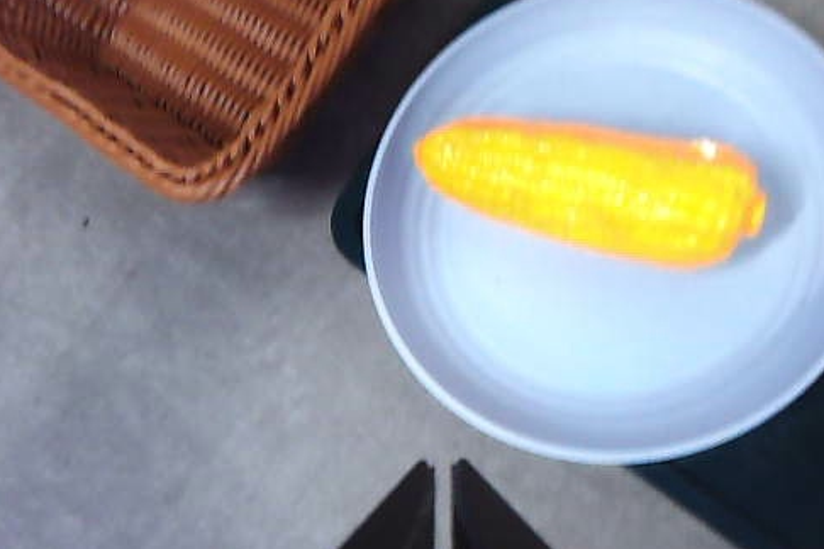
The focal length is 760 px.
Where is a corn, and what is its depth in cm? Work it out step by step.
Location: (665, 200)
Edges: (423, 172), (763, 211)
Size in pixels = √((763 - 423)² + (211 - 172)²) = 342 px
Physical size ≈ 13.1 cm
Depth = focal length · physical size / size in pixels = 760 · 13.1 / 342 = 29.1 cm
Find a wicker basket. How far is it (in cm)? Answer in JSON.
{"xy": [182, 38], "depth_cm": 39.7}
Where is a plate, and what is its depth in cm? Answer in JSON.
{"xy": [582, 356], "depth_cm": 31.4}
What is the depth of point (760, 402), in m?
0.272
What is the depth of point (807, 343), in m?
0.277
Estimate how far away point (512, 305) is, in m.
0.326
